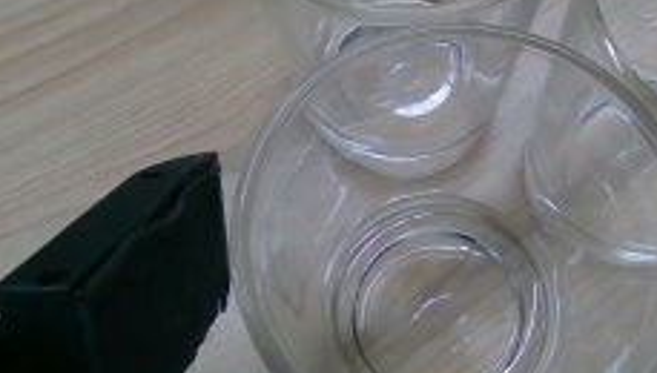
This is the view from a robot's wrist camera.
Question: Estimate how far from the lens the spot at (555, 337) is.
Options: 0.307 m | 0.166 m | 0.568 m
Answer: 0.166 m

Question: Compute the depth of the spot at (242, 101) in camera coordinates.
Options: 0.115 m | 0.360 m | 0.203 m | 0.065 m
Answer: 0.203 m

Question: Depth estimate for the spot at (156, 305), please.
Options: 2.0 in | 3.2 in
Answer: 3.2 in

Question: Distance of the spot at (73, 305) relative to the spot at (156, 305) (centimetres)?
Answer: 1.4 cm

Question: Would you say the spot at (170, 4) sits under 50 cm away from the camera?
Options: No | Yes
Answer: Yes

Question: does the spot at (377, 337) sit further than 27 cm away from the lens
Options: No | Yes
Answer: No

